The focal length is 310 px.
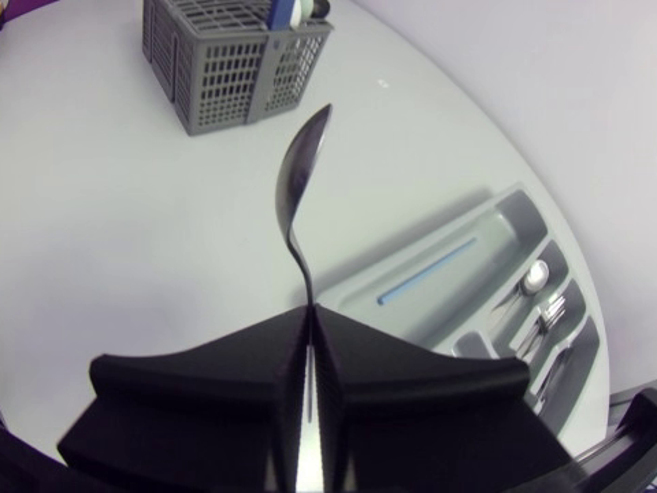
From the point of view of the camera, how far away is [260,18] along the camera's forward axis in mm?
220

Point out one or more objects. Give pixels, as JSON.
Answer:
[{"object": "spoon", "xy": [300, 178]}]

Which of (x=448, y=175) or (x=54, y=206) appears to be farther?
(x=448, y=175)

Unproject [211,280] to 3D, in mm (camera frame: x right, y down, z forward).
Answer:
(-91, 27, 231)

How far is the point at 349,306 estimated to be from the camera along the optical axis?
0.262 metres

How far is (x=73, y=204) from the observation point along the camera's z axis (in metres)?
0.205

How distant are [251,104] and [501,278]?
32.6 cm

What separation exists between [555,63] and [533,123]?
14.9 centimetres

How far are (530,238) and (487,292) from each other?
6.22 inches

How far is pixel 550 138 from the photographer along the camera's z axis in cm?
51.2

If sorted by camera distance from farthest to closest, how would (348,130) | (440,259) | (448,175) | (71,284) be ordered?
(448,175) → (348,130) → (440,259) → (71,284)

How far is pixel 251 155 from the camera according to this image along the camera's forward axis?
29.8 cm

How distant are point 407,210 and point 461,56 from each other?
19.85 inches

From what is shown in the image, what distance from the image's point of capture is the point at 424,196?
0.367 m

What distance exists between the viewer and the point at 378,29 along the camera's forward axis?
606 millimetres

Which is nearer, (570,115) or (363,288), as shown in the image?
(363,288)

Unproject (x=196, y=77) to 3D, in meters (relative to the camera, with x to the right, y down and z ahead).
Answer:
(-0.111, -0.143, 0.219)

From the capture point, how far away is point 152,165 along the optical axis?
0.252 meters
